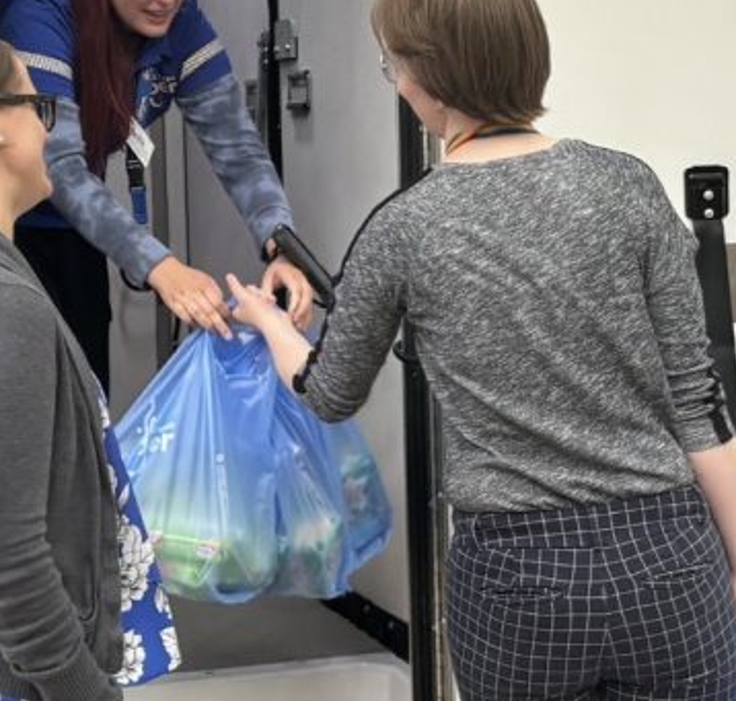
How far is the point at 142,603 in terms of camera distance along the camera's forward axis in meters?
2.21

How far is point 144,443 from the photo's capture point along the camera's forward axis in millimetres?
3066

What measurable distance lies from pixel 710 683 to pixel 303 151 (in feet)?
6.95

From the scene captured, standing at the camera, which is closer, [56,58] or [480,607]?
[480,607]

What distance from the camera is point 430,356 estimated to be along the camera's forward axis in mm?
2263

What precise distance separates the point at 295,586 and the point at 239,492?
198 millimetres

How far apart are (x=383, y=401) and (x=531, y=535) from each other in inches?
63.8

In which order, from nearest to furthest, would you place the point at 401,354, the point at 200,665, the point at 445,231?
the point at 445,231 → the point at 401,354 → the point at 200,665

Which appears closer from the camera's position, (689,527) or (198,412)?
(689,527)

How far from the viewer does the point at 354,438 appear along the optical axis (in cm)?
320

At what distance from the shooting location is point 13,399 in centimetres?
192

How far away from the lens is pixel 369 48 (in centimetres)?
371

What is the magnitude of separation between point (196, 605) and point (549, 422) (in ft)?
7.32

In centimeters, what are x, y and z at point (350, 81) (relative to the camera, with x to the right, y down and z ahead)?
(-3, -54, 383)

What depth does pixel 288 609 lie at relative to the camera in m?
4.29

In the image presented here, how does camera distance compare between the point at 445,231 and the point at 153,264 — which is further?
the point at 153,264

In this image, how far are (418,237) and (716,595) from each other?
56 centimetres

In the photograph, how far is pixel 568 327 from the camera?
2.18 meters

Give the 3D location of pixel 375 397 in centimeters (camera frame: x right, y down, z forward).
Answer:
(1, 10, 390)

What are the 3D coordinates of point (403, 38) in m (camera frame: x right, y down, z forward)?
(0.04, -0.36, 2.24)

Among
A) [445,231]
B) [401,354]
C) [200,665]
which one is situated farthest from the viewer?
[200,665]

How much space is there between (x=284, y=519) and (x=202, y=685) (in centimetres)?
56

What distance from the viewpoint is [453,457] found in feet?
7.53
